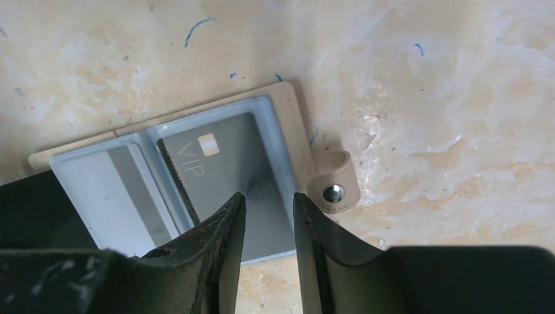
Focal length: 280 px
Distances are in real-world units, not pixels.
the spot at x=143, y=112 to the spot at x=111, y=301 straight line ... 14.0 centimeters.
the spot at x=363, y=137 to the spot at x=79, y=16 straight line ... 15.7 centimeters.
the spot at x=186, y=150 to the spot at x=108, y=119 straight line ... 4.8 centimeters.
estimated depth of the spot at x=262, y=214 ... 16.7 centimeters.
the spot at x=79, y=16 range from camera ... 14.1 centimeters.
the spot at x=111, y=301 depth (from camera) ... 3.4 centimeters.
